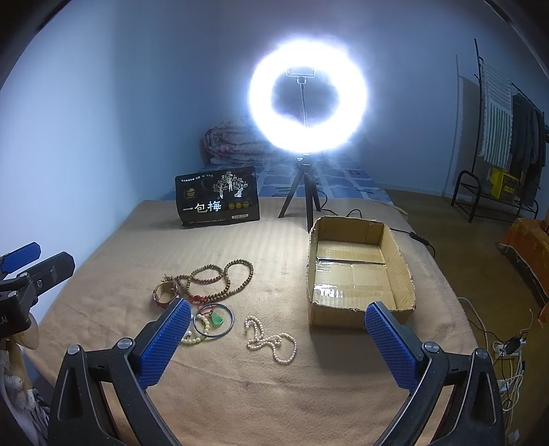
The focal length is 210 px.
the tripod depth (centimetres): 53.1
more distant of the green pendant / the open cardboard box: open cardboard box
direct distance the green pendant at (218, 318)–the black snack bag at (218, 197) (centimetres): 35.7
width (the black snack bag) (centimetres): 16.0
